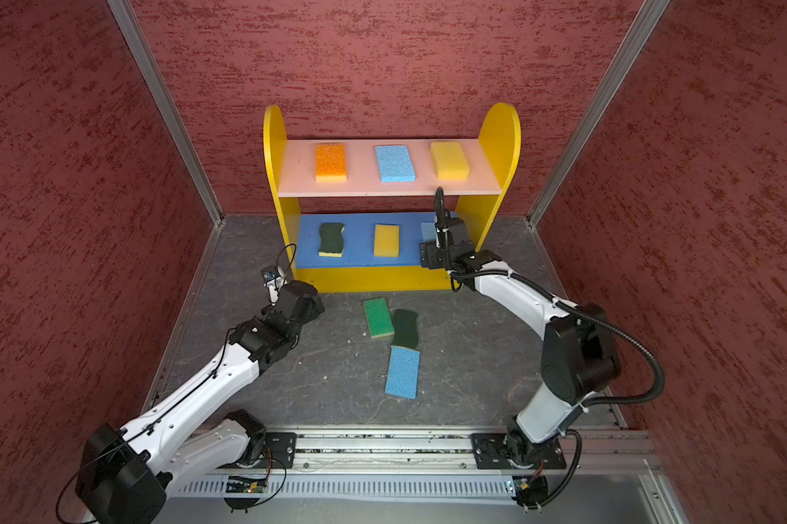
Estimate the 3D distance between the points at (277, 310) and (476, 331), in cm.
61.8
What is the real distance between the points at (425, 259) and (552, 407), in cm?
41.8
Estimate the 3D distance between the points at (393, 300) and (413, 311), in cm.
6.6
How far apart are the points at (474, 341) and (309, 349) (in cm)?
46.6
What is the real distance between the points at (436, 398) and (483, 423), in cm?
12.1
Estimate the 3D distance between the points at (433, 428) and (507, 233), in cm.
71.9
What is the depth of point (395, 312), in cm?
97.7
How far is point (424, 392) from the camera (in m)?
0.847
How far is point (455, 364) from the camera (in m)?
0.899
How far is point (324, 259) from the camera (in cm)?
93.3
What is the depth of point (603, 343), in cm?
48.2
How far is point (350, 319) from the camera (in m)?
0.979
